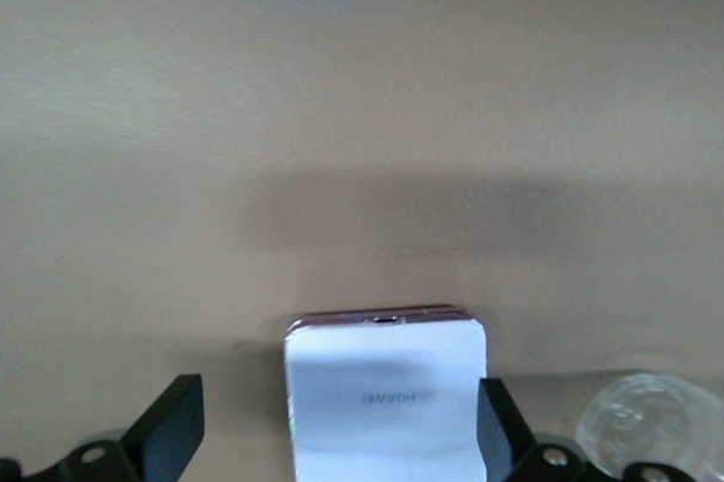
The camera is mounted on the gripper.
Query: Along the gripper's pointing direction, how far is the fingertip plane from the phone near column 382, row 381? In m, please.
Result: 0.014m.
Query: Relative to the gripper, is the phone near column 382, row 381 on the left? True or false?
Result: False.
